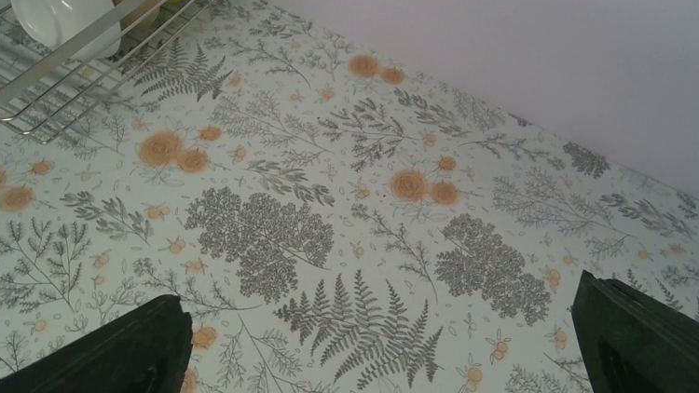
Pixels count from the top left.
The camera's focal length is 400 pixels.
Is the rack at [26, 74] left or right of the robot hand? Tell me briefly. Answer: Left, that's it.
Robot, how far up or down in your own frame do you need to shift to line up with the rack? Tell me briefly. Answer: Nudge it 0.2 centimeters up.
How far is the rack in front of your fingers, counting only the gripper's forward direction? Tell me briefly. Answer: 26.6 centimeters or so.
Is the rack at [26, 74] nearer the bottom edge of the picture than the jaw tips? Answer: No.
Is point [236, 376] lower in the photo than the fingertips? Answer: Yes.
